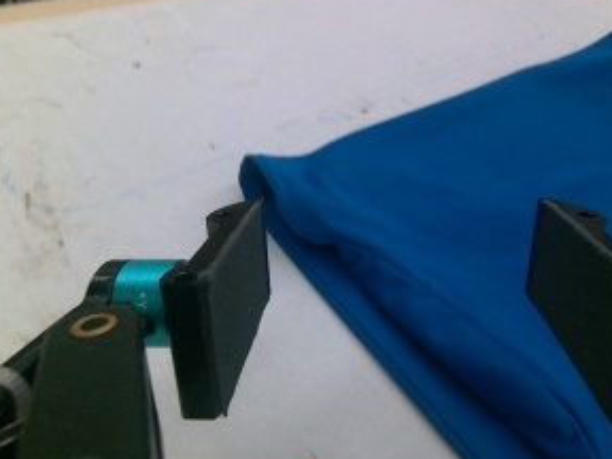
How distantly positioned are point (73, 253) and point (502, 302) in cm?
17.8

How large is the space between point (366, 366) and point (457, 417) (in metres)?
0.04

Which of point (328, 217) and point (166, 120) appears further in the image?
point (166, 120)

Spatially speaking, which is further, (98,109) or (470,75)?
(470,75)

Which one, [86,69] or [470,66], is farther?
[470,66]

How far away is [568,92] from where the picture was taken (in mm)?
299

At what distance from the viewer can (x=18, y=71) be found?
298 millimetres

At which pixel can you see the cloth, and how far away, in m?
(566,173), 0.240 m

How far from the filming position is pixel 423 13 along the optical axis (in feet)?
1.29

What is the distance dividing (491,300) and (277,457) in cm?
10.1

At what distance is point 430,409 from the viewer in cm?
15.5

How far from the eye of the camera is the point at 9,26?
338mm

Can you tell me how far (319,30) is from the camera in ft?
1.18

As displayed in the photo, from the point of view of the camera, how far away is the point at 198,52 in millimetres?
326

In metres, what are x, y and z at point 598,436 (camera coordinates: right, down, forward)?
(0.098, 0.070, 0.144)

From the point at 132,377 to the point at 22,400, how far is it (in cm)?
2.0

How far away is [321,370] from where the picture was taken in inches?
6.58

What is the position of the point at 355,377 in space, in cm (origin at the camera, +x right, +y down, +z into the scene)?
(1.8, 5.3, 16.5)
